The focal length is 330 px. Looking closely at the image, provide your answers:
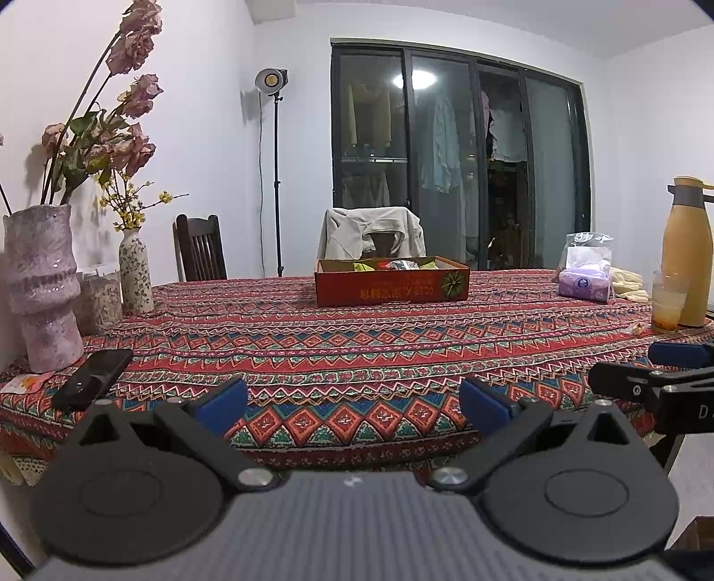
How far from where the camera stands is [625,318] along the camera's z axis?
508 millimetres

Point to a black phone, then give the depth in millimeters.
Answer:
(93, 378), 313 millimeters

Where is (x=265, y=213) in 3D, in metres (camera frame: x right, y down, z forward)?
(-0.577, -0.553, 2.064)

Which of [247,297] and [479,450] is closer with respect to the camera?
[479,450]

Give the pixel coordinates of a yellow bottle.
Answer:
(687, 250)

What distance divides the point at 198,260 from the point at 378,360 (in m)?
1.043

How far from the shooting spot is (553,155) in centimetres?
234.9

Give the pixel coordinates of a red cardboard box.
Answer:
(392, 286)

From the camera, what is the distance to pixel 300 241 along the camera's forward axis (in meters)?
2.200

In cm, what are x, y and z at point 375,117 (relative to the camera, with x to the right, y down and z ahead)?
(15.5, -137.6, 226.8)

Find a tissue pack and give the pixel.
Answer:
(585, 284)

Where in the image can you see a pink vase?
(43, 286)

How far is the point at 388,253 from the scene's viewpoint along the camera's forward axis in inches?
66.24

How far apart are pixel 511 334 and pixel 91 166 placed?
695mm

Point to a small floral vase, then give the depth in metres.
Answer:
(135, 272), 0.608 metres

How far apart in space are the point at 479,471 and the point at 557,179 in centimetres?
310.7

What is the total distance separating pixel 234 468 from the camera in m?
0.061

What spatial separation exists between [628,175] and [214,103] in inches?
132.81

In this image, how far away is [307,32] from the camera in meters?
1.876

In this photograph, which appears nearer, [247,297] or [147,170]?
[247,297]

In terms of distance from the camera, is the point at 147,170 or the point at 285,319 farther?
the point at 147,170

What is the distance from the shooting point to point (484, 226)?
245.1 cm

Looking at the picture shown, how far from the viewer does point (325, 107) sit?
6.719 feet
